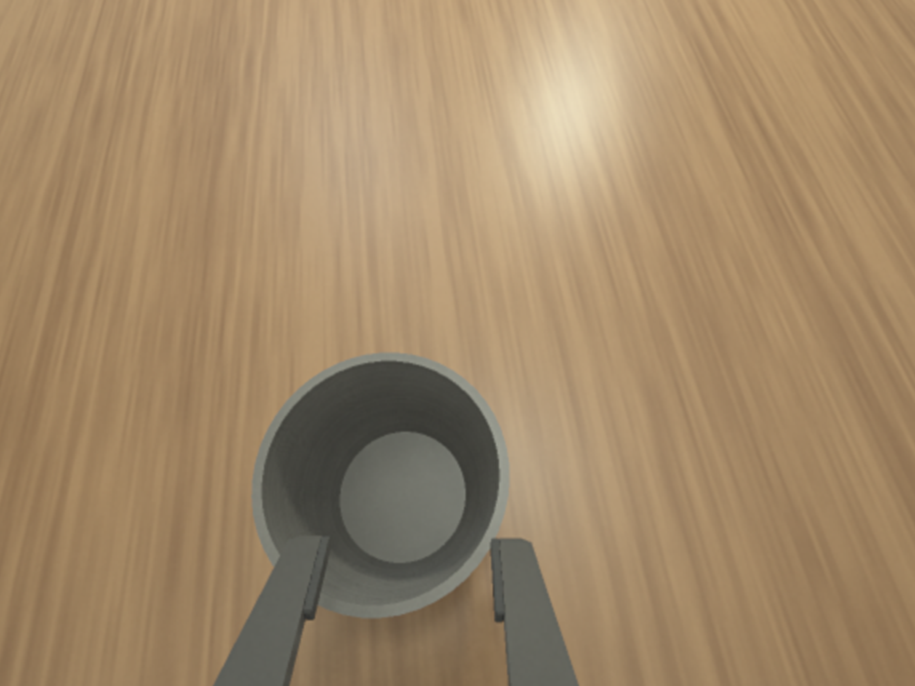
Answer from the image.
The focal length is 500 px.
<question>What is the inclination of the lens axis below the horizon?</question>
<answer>Around 66 degrees.</answer>
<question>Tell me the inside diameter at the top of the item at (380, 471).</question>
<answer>Around 0.073 meters.</answer>
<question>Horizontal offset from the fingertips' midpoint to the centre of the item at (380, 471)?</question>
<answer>Around 0.024 meters.</answer>
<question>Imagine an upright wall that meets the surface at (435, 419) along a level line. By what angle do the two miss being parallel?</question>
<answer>Around 18 degrees.</answer>
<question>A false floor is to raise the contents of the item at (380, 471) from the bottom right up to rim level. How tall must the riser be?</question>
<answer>Around 0.054 meters.</answer>
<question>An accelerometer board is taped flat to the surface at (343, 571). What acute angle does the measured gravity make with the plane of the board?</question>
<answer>Around 14 degrees.</answer>
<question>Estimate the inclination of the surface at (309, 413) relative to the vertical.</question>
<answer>Around 5 degrees.</answer>
